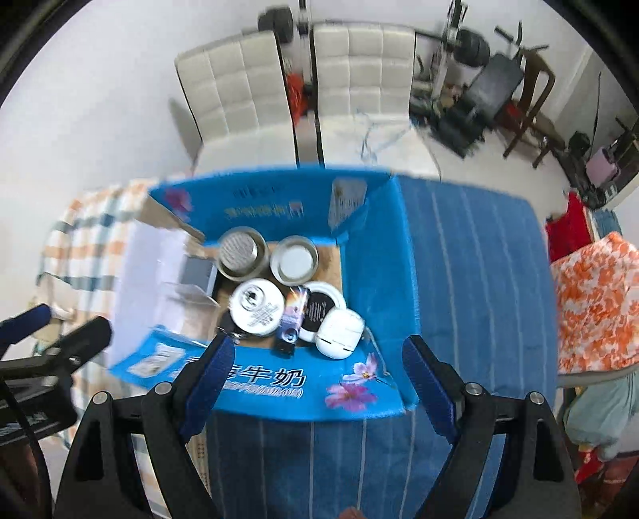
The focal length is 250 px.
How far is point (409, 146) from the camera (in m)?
0.794
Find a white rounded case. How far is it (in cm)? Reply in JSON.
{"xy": [339, 329], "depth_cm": 25.0}
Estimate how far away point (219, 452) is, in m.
0.258
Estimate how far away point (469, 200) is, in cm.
36.3
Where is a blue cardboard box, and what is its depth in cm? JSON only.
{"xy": [279, 387], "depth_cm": 22.1}
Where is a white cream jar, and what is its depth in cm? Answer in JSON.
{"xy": [257, 307], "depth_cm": 28.6}
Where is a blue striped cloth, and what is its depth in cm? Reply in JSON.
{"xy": [471, 280], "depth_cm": 32.0}
